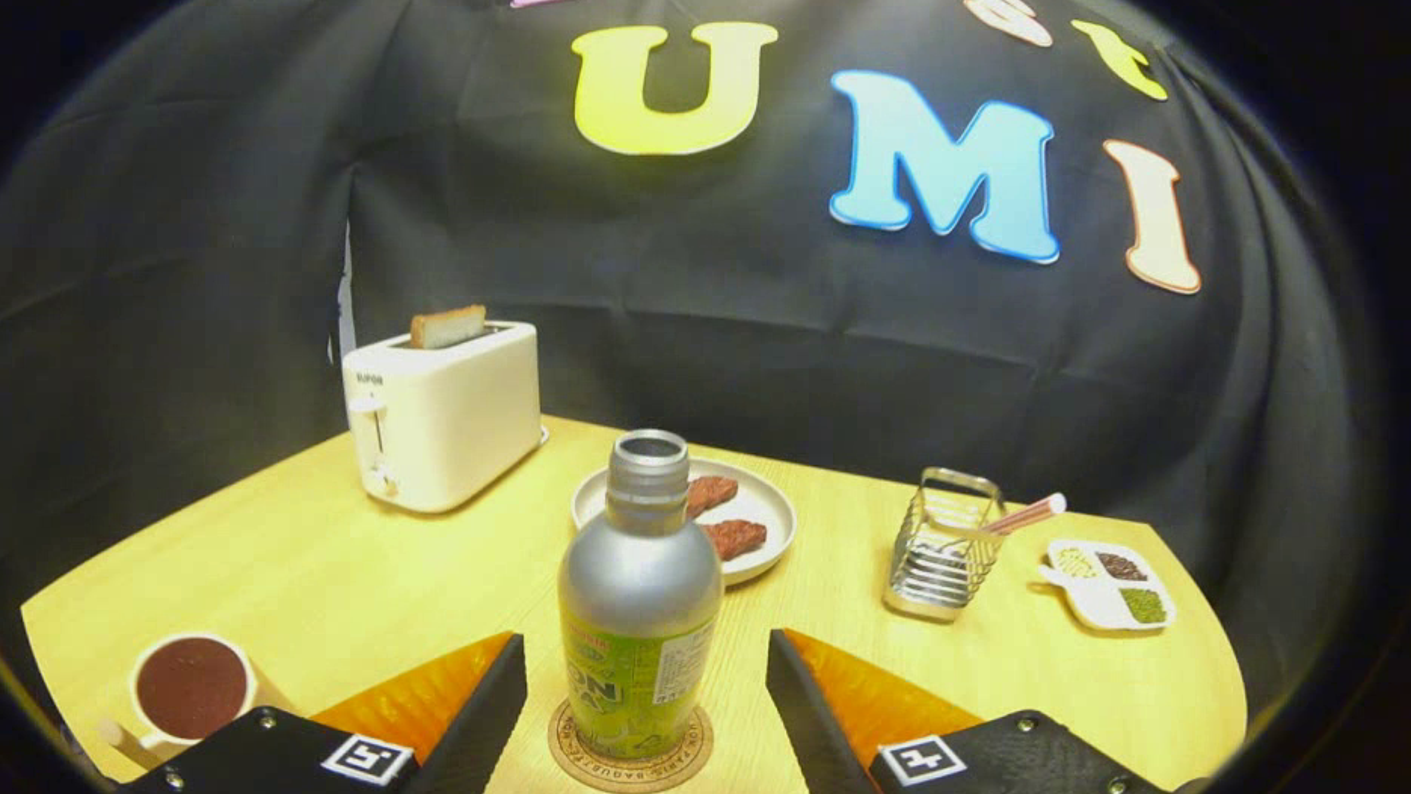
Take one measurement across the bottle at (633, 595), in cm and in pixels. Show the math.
Real size ≈ 5.4 cm
Edge pixels: (559, 595), (722, 595)
Size in the image = 722 - 559 = 163 px
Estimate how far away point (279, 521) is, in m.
0.414
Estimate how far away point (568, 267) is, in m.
0.685
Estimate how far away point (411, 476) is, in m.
0.425
